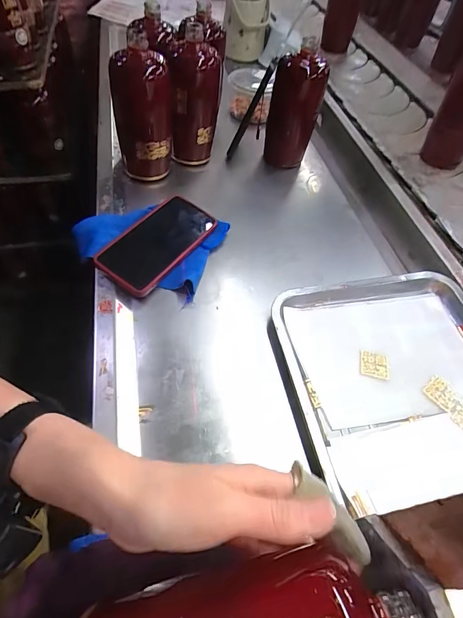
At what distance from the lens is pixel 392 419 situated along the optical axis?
0.378 metres

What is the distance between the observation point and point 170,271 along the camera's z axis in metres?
0.459

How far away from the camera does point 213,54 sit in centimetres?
52.2

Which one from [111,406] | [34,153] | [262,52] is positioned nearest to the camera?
[111,406]

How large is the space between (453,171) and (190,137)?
49.7 cm

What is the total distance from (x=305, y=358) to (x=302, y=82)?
0.487 metres

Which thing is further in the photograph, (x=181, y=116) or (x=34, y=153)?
(x=34, y=153)

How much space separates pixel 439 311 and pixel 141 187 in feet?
1.598

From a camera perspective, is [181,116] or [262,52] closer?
[181,116]

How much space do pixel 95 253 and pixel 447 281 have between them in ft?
1.504

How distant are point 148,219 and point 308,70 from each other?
360mm

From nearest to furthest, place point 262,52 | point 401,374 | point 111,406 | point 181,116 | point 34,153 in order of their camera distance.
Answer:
point 111,406
point 401,374
point 181,116
point 34,153
point 262,52

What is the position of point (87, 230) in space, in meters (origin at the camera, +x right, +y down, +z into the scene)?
(-0.190, -0.104, 0.467)

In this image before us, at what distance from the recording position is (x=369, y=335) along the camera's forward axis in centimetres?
43.7

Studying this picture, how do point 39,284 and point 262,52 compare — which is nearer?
point 262,52

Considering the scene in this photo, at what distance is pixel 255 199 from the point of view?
2.064ft

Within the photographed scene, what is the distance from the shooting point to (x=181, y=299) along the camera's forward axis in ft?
1.463

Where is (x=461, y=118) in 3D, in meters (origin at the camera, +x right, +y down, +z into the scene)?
(0.390, -0.323, 0.601)

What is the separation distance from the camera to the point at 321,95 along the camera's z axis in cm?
60.2

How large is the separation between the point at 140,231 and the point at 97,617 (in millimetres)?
396

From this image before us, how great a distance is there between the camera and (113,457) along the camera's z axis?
0.212 metres

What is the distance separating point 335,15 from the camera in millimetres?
903

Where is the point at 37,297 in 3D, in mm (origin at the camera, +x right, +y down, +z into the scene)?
(-634, -38, 1154)
